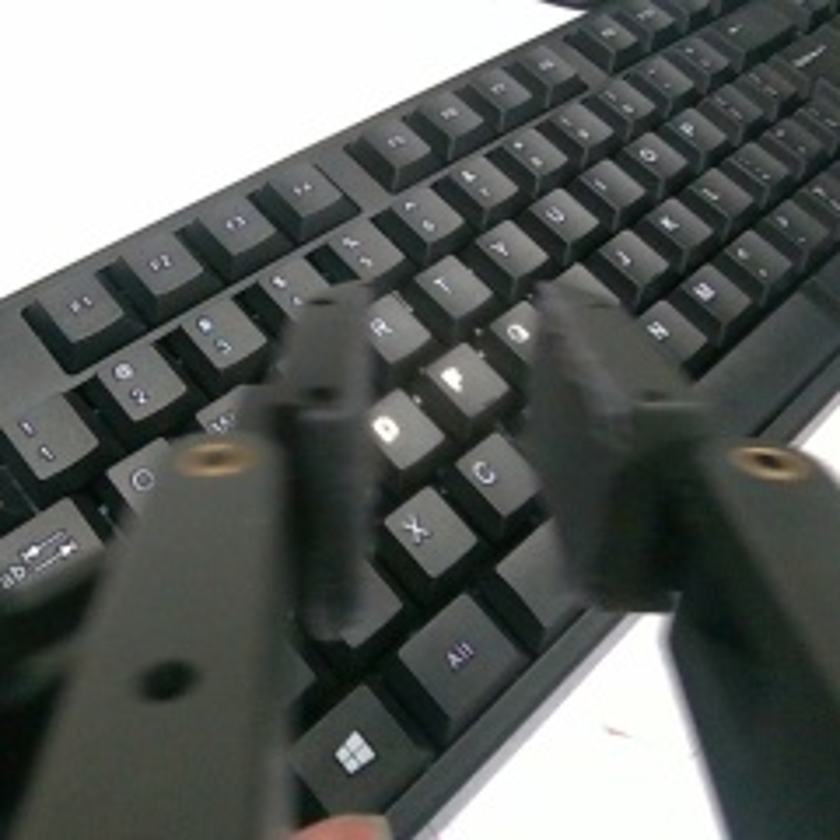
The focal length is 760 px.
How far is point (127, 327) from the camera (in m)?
0.153
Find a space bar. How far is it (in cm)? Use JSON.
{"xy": [750, 383], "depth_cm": 17.1}
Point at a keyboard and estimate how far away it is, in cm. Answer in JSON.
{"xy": [740, 162], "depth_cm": 20.4}
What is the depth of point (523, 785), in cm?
13.8
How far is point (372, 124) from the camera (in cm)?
19.3
